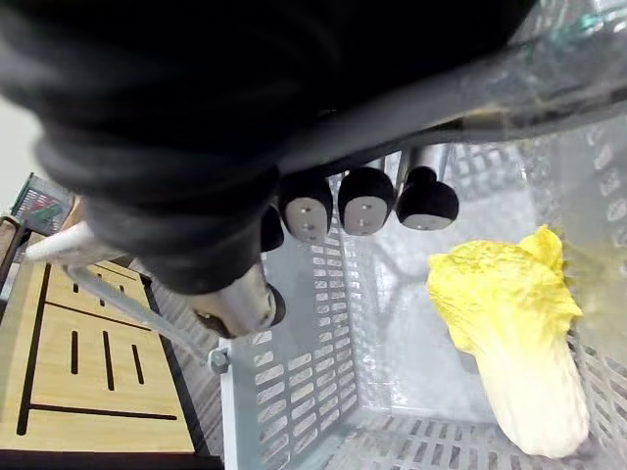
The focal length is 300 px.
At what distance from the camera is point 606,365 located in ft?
0.519

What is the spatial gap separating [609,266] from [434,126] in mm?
153

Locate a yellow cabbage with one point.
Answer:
(509, 334)

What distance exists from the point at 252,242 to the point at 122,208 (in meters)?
0.028

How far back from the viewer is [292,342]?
261mm

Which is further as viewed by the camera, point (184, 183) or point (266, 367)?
point (266, 367)

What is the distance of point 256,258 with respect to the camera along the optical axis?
0.254 feet

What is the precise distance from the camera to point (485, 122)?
0.215 feet

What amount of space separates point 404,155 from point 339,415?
28.1 centimetres

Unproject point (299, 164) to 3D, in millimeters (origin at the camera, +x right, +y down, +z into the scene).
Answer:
(-2, -22, 79)

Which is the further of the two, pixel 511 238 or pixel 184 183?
pixel 511 238

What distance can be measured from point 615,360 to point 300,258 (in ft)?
0.739

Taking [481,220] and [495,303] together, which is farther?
[481,220]

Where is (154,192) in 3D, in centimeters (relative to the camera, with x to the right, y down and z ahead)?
(-2.7, -1.0, 5.3)

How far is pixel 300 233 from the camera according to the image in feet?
0.343

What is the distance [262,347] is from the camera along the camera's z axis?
0.753 feet

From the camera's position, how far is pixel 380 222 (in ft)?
0.332

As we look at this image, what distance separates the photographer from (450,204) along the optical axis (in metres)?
0.100
